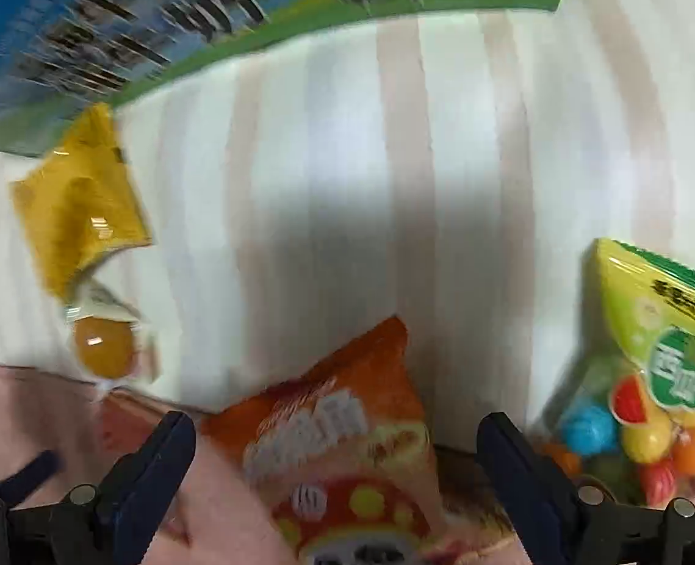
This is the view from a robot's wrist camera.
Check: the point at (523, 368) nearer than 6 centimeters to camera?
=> nope
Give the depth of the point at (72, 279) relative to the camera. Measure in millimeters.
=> approximately 176 millimeters
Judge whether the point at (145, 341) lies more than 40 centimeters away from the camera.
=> nope
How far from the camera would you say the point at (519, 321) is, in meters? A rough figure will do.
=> approximately 0.11 meters
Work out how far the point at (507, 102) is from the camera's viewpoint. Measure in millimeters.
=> approximately 113 millimeters
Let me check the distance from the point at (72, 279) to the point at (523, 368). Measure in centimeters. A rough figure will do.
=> approximately 23 centimeters
